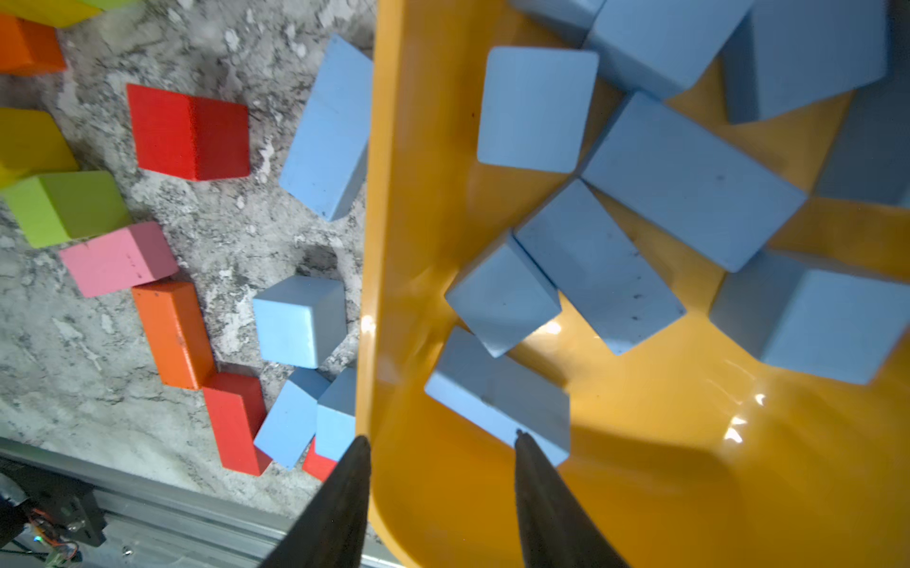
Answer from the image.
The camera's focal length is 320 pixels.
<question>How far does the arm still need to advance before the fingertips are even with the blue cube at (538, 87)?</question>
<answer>The blue cube at (538, 87) is 39 mm ahead.</answer>
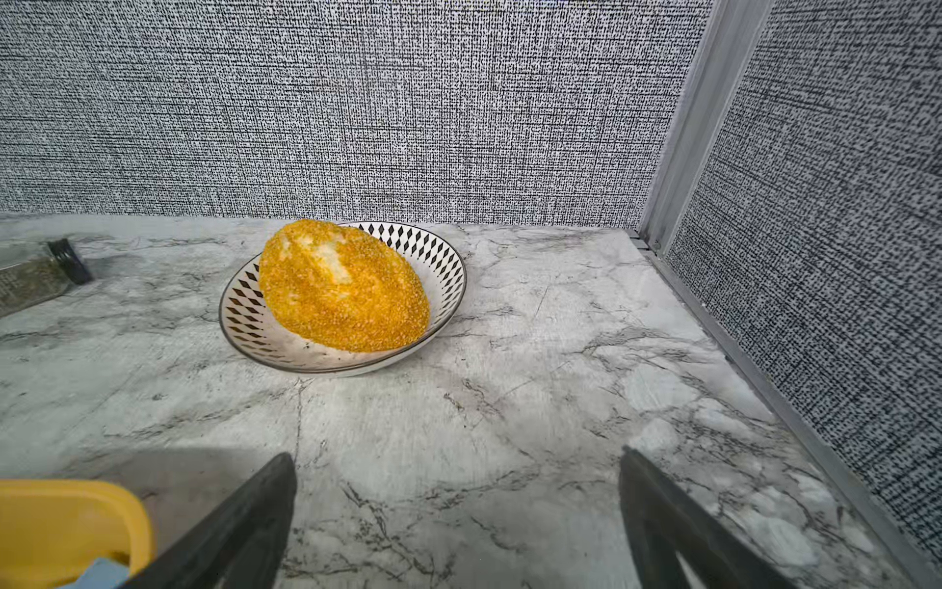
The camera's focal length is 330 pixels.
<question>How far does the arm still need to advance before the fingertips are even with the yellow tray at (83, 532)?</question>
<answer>The yellow tray at (83, 532) is 11 mm ahead.</answer>
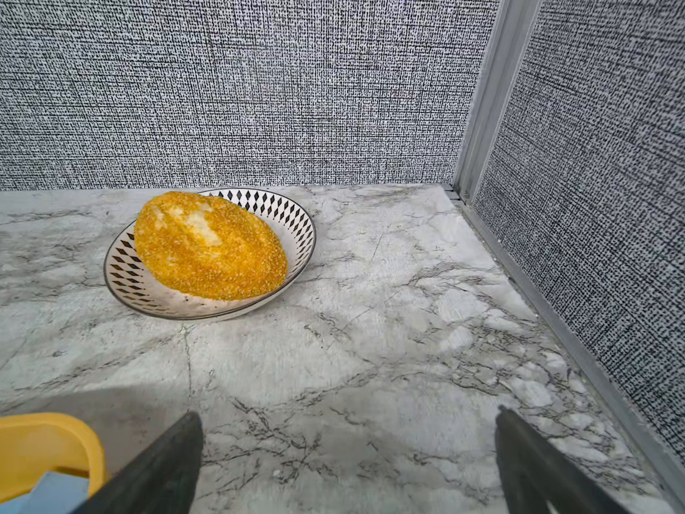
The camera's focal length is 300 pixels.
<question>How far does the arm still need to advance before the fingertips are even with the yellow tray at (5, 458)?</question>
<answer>The yellow tray at (5, 458) is 34 mm ahead.</answer>
